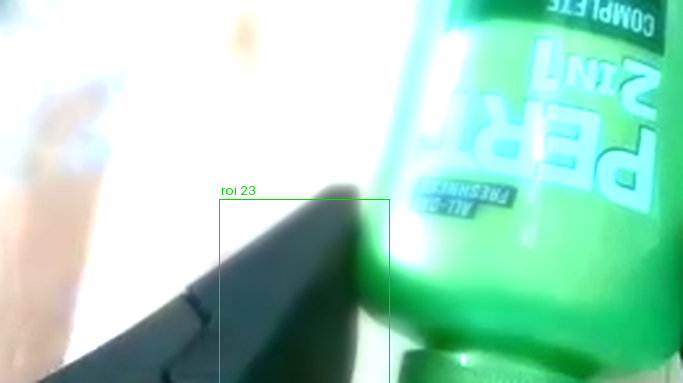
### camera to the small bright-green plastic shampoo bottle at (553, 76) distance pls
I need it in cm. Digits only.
9.7

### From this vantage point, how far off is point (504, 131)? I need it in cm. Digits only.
9.6

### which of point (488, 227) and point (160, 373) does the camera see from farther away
point (488, 227)

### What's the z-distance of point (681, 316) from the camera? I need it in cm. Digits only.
9.5

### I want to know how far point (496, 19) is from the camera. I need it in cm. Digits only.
10.0

